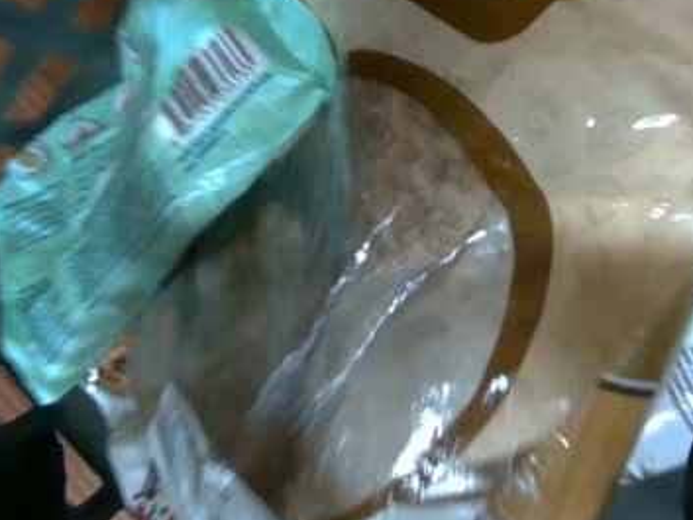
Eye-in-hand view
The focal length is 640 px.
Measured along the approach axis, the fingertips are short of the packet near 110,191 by 8.6 cm.
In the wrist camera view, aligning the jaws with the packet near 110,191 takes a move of 6.7 cm left and 0.7 cm up.
